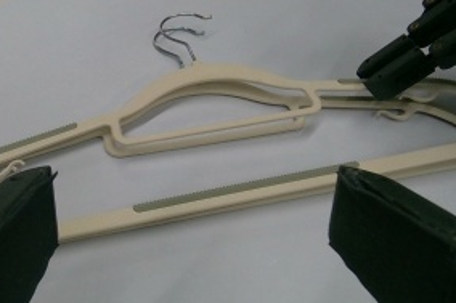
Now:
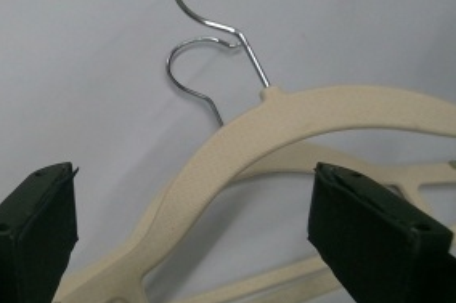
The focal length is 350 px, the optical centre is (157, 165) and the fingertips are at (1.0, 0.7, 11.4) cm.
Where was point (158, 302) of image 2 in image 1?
[126, 130]
